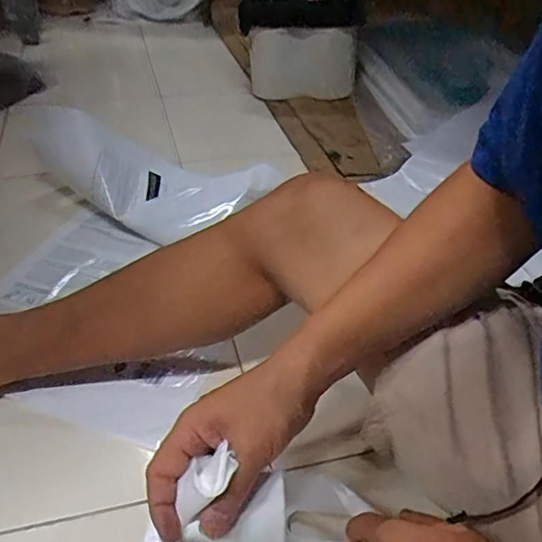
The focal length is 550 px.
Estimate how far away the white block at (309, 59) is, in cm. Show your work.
Edge pixels: (250, 64), (355, 64)
Physical size ≈ 23.1 cm
Size in pixels = 355 − 250 = 105 px
Distance = focal length × physical size / size in pixels = 550 × 23.1 / 105 = 121.0 cm
